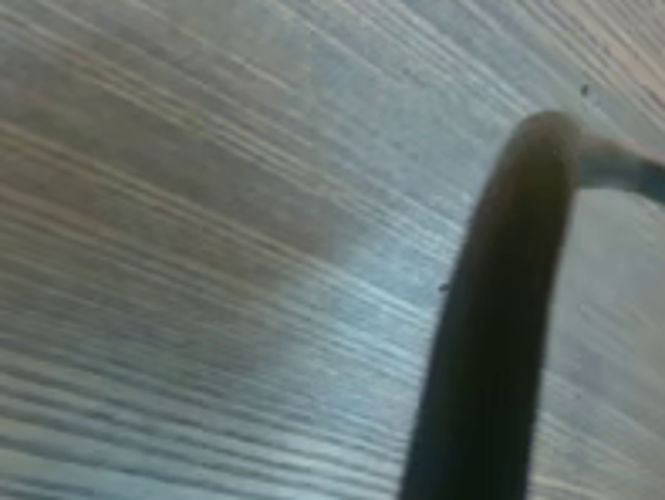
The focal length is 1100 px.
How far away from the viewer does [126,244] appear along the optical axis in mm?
249

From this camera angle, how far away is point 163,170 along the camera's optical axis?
0.814 ft

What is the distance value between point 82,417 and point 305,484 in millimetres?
79

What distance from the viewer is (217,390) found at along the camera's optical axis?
0.280m

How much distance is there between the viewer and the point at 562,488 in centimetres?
39.0

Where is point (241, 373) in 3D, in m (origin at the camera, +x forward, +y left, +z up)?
(0.283, 0.024, -0.032)

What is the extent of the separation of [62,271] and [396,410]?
4.73 inches

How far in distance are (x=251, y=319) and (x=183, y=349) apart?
20mm

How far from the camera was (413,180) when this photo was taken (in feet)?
0.966

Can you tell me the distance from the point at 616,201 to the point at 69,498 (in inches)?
7.50

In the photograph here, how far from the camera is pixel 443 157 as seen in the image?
0.298 metres

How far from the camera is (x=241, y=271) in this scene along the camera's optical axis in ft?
0.889

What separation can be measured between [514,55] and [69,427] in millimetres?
151

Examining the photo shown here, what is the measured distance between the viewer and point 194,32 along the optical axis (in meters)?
0.241

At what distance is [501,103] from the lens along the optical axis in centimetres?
30.3

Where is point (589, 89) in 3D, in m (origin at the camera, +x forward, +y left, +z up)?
(0.321, -0.073, 0.045)

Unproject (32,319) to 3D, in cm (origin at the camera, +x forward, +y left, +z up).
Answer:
(24.1, 6.7, -1.6)
